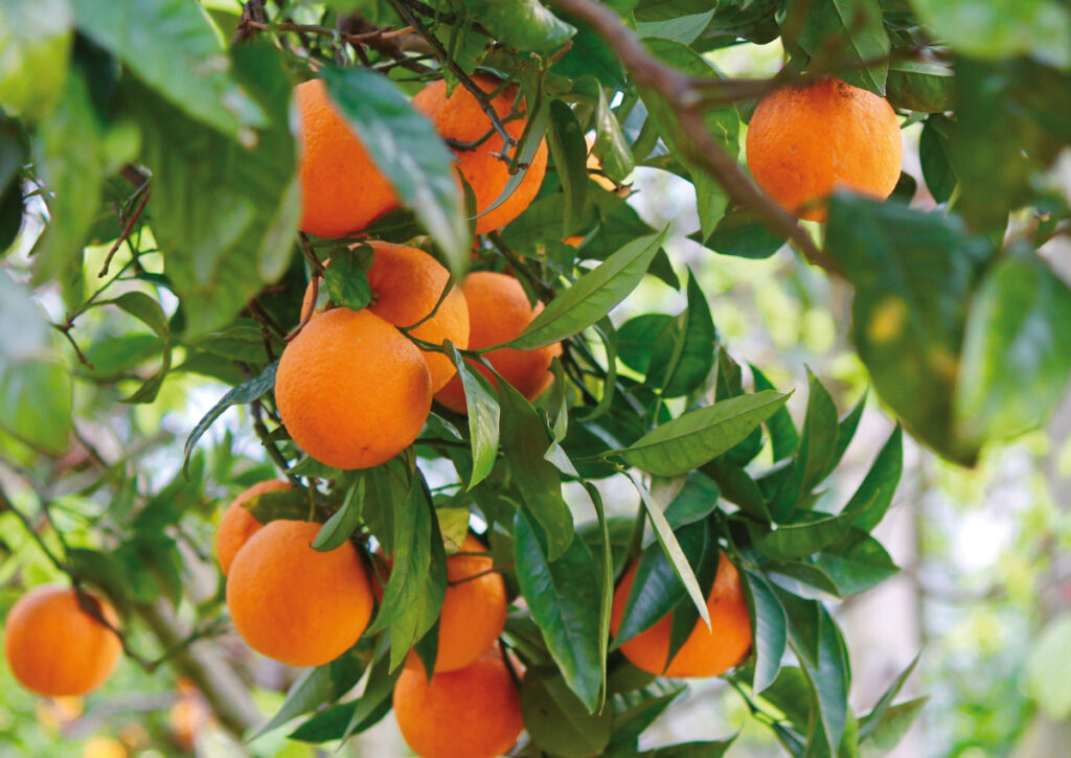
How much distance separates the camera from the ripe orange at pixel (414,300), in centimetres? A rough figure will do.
Approx. 69 centimetres.
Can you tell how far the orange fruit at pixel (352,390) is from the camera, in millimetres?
Approx. 645 millimetres.
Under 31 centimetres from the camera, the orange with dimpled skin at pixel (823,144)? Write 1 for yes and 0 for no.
0
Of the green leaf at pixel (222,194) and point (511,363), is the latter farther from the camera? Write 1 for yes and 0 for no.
1
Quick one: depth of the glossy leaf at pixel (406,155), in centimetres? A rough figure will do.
Approx. 47 centimetres.
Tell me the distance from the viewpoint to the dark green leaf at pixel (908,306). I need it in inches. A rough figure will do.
Approx. 18 inches.
